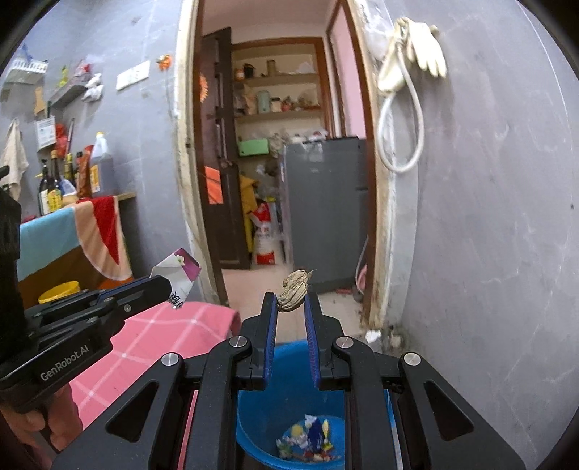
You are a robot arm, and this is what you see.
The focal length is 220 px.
what is distance of the spot at pixel [141, 176] to the camera
a. 2.626 m
b. 0.320 m
c. 1.302 m
d. 0.646 m
Answer:
d. 0.646 m
Give an estimate of the distance between the spot at pixel [99, 200] and the spot at pixel [463, 277].
a. 0.646 m
b. 0.400 m
c. 0.248 m
d. 1.044 m
Answer:
d. 1.044 m
The spot at pixel [446, 202] from the spot at pixel [130, 361], distance?
a. 0.141 m
b. 0.448 m
c. 0.251 m
d. 0.801 m
Answer:
d. 0.801 m
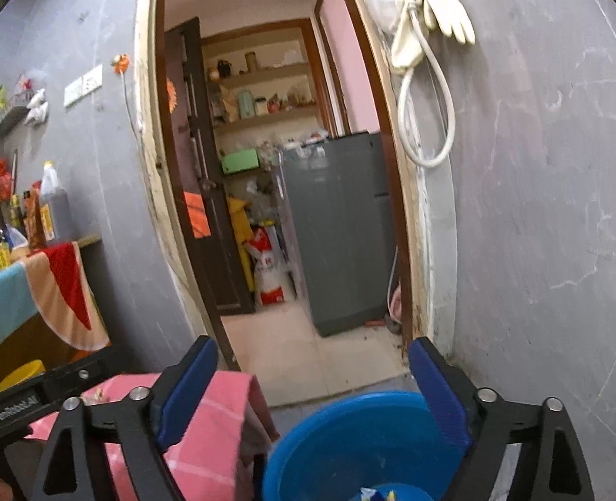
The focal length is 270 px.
what is distance of the spot at pixel [228, 373] to the camera
a. 0.668 m
b. 0.072 m
c. 0.317 m
d. 0.151 m
Answer:
c. 0.317 m
Give an estimate of the distance between the spot at pixel [253, 57] and the spot at pixel [323, 297].
a. 1.717 m
b. 0.839 m
c. 0.410 m
Answer:
a. 1.717 m
The spot at pixel [438, 401] from the spot at pixel [228, 373], distance?
a. 0.190 m
b. 0.303 m
c. 0.776 m
d. 0.485 m
Answer:
b. 0.303 m
